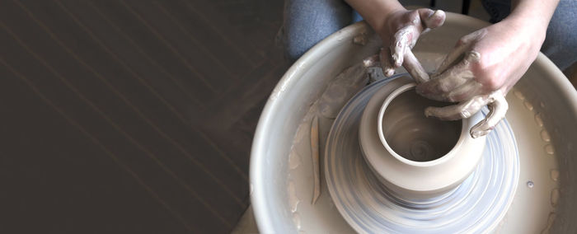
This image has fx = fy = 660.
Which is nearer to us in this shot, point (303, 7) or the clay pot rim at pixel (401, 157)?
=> clay pot rim at pixel (401, 157)
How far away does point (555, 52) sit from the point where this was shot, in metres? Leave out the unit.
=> 0.962
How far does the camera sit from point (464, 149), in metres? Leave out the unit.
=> 0.799
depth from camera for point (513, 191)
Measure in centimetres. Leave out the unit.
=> 87.4
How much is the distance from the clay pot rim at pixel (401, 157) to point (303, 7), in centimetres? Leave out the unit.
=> 29.3
